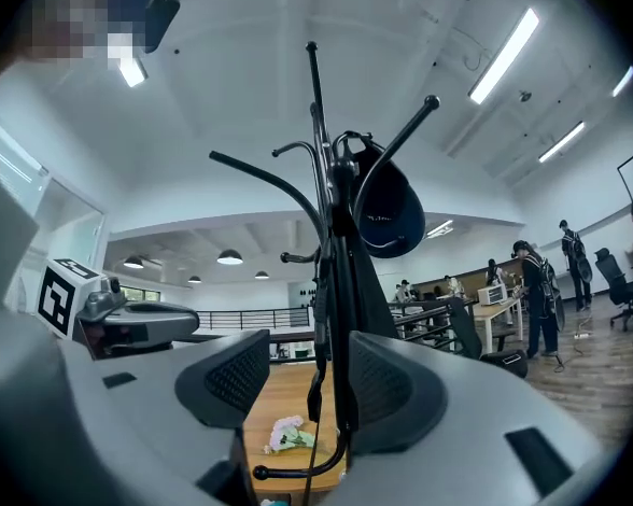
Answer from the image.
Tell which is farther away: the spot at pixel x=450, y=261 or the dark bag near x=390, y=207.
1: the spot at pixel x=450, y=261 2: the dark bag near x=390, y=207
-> 1: the spot at pixel x=450, y=261
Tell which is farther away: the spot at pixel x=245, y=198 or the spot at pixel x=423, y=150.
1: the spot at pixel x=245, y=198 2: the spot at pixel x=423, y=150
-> 2: the spot at pixel x=423, y=150
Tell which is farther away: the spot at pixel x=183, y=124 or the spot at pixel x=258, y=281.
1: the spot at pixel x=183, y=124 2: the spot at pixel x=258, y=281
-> 2: the spot at pixel x=258, y=281
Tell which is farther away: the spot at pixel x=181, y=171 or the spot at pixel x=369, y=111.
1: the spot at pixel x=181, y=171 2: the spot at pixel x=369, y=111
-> 2: the spot at pixel x=369, y=111
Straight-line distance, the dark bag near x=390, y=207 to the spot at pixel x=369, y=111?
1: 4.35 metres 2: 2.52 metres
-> 2: 2.52 metres
